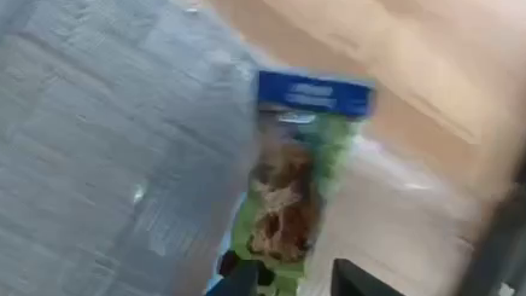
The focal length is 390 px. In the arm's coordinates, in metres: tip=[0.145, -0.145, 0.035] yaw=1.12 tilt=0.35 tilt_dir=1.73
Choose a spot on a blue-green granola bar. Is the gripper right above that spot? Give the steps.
Blue-green granola bar: at (293, 181)
Where the gripper would land: (243, 231)
Gap right in the image: about 0.007 m
Gap up in the image: about 0.024 m
Image right, in the arm's axes = (cos(yaw), sin(yaw)) = (cos(1.12), sin(1.12)) = (0.436, 0.900)
Image up, in the arm's axes = (-sin(yaw), cos(yaw)) = (-0.900, 0.436)
Move = gap right * image right + gap up * image up = 0.007 * (0.436, 0.900) + 0.024 * (-0.900, 0.436) = (-0.019, 0.017) m
New position = tip + move = (0.145, -0.145) + (-0.019, 0.017) = (0.126, -0.128) m
Length of the move = sqrt((-0.019)^2 + 0.017^2) = 0.025 m
Lined up (within 0.02 m)? 0.025 >= 0.02, so no
